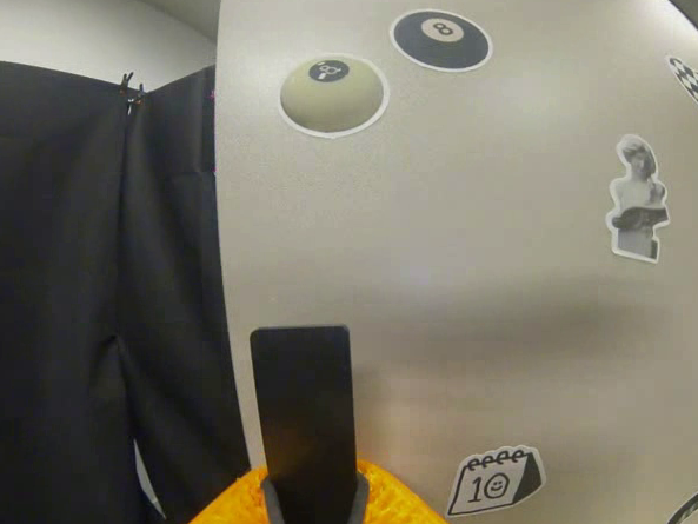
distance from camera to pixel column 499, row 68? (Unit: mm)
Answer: 139mm
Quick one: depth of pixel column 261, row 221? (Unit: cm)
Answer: 14.7cm
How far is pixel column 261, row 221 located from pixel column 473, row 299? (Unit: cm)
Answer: 8.9cm
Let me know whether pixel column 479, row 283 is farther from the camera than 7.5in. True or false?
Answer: false
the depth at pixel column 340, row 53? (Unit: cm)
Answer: 14.9cm
